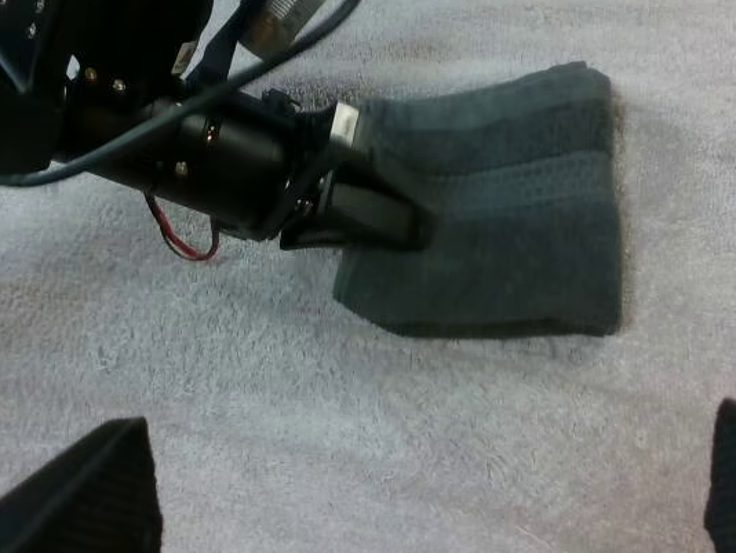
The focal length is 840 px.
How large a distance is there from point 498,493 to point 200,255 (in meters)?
0.231

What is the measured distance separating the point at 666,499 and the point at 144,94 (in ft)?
0.988

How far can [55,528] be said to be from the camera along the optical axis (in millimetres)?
81

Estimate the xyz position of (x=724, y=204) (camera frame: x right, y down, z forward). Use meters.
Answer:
(0.183, -0.037, 0.431)

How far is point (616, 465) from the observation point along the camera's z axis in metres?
0.405

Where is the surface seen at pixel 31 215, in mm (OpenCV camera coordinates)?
(-227, -41, 574)

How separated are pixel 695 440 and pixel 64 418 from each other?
1.173ft

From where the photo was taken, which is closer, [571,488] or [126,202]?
[571,488]

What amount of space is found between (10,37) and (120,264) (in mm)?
215

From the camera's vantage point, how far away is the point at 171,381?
0.498 m

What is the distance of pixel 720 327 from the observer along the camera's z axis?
41.2 centimetres

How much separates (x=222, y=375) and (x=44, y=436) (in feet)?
0.392

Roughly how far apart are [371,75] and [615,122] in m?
0.153

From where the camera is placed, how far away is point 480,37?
511 millimetres

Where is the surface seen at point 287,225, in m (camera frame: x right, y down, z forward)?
(-0.042, -0.026, 0.434)

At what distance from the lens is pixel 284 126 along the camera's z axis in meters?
0.405

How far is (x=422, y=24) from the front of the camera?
0.527 meters

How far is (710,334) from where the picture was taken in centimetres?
41.2

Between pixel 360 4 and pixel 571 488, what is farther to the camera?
pixel 360 4

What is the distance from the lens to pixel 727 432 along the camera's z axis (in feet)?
0.337
